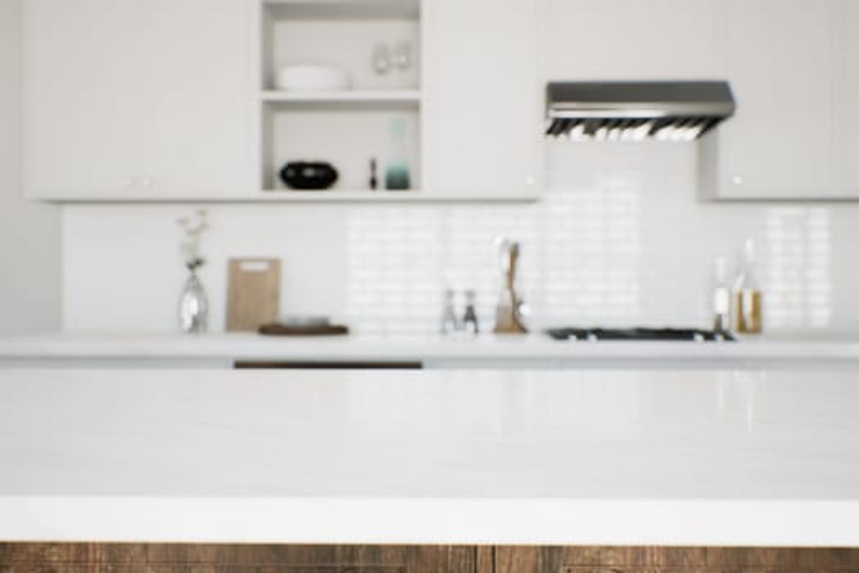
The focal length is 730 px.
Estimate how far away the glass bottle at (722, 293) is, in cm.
321.1
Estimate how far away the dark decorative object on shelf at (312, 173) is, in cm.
312.7
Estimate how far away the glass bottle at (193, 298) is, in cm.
320.3
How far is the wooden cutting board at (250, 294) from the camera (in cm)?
330.3
